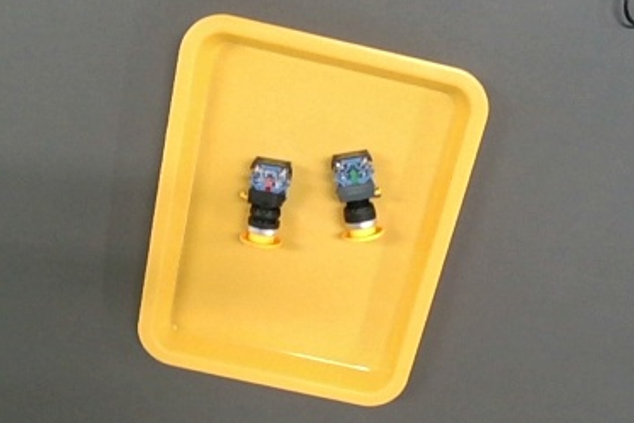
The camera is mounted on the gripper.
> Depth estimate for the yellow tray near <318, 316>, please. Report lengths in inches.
25.6
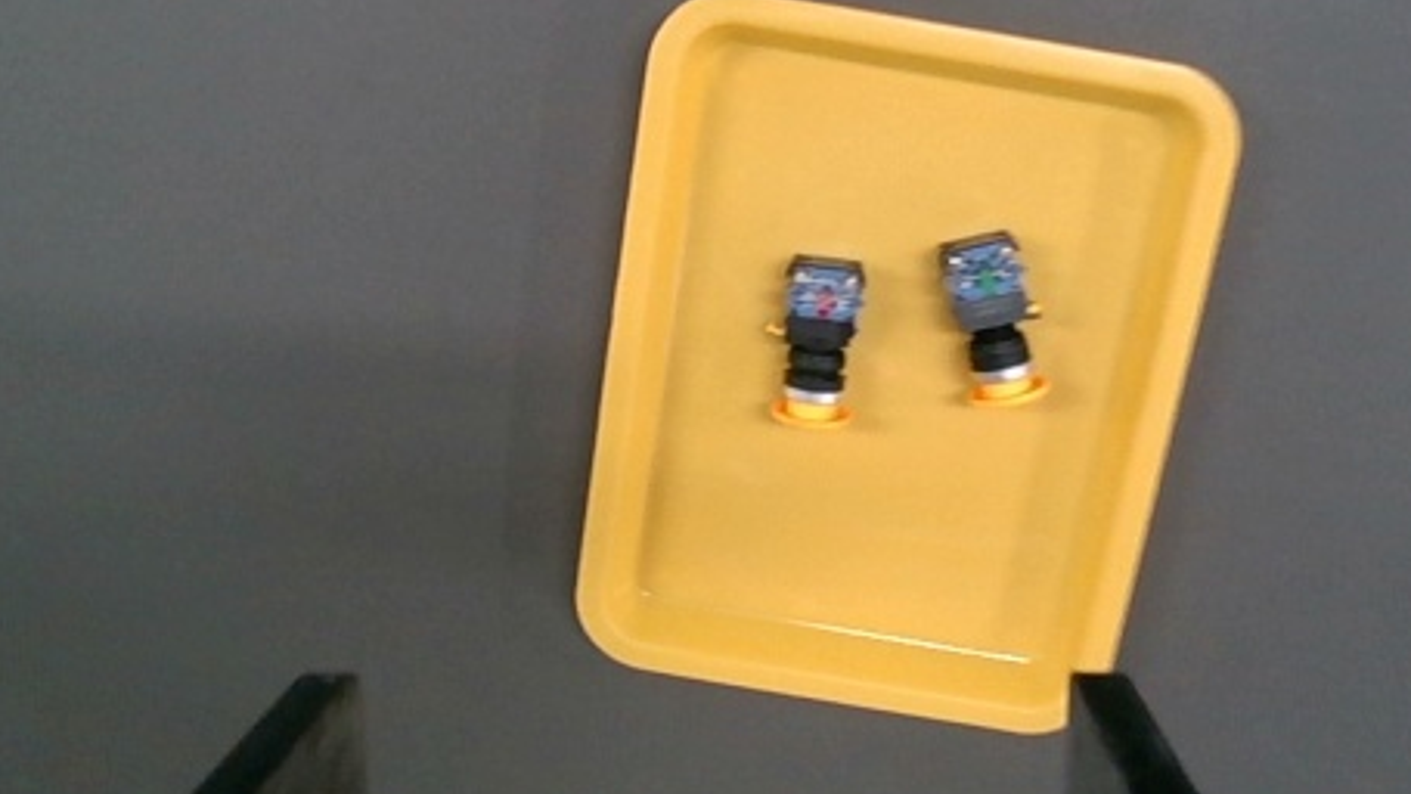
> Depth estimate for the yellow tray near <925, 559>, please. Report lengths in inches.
24.0
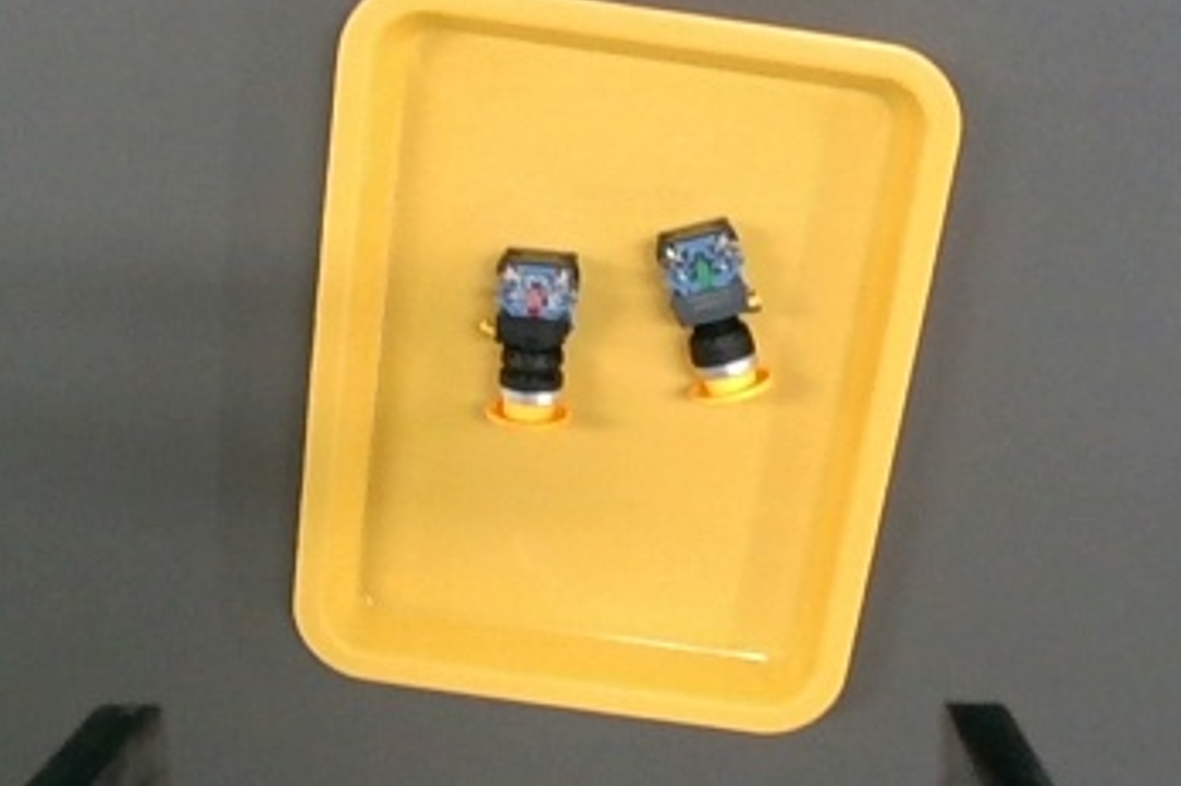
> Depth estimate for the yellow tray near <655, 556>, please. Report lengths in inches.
25.3
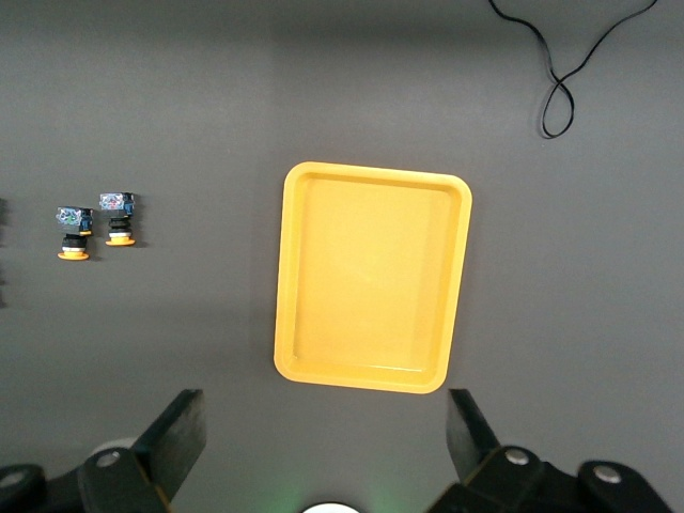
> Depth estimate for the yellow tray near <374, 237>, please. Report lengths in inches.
24.4
